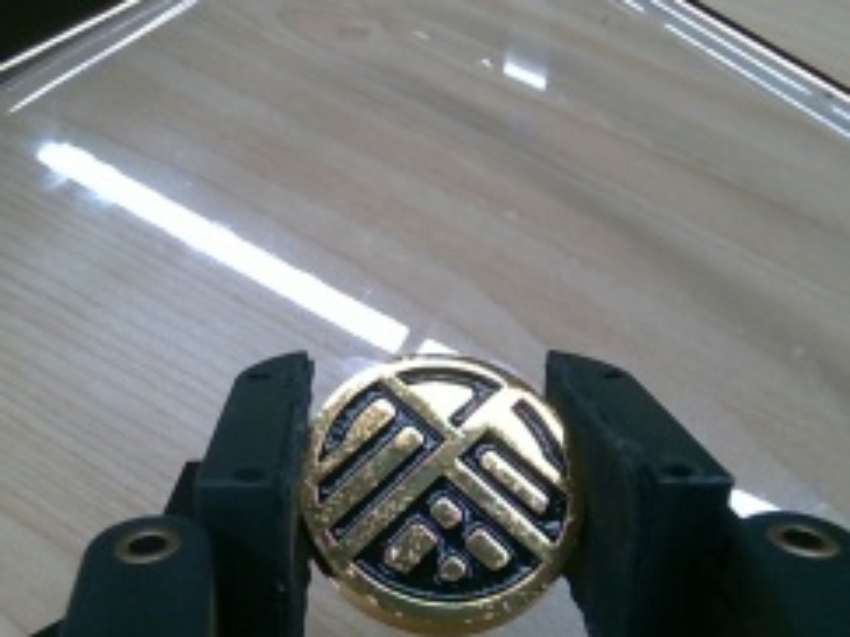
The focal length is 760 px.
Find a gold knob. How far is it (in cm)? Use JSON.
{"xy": [438, 505], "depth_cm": 8.6}
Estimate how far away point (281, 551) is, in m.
0.073
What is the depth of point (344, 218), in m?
0.182
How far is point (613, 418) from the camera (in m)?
0.083
